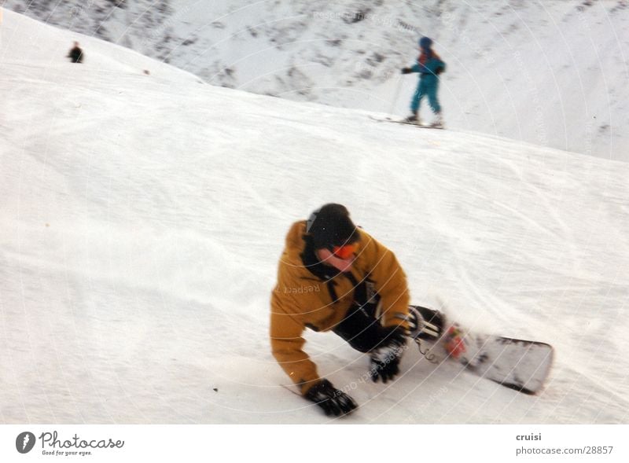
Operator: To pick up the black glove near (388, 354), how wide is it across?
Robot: around 12 centimeters
